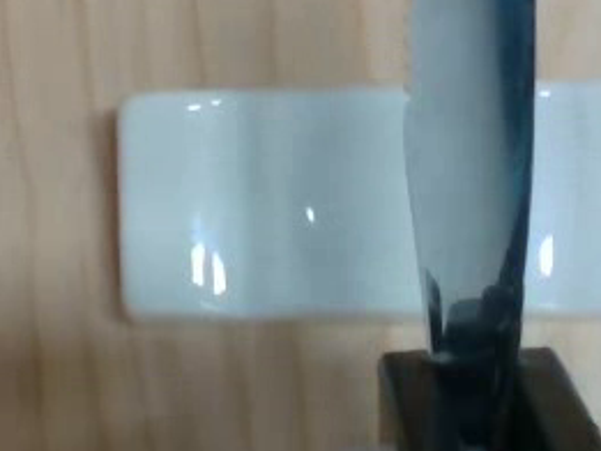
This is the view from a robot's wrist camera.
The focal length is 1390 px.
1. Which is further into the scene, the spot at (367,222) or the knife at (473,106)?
the spot at (367,222)
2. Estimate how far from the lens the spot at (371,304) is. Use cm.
25.5 cm
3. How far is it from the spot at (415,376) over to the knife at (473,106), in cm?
3.7 cm
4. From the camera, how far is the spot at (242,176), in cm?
25.7 cm
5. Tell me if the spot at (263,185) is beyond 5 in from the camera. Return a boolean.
true
